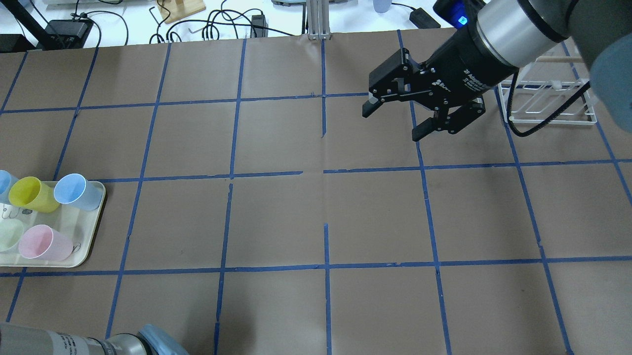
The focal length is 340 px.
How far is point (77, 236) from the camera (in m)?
0.841
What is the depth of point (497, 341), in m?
0.707
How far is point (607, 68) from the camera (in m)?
0.236
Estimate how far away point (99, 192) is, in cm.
88.4
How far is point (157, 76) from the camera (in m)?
1.044
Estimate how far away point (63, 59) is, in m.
1.099
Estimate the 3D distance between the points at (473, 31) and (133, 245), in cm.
83.3
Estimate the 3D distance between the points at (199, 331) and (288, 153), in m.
0.463
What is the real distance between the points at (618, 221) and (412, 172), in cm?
47.7
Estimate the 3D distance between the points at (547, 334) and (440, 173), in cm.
40.2
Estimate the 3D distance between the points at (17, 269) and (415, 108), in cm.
107.1
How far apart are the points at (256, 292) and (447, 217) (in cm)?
47.7
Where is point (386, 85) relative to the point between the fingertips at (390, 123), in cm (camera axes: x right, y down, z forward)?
-2.2, -3.4, -7.9
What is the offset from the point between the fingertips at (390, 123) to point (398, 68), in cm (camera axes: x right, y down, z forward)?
-1.3, -4.6, -10.3
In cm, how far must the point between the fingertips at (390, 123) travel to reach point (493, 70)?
16.1
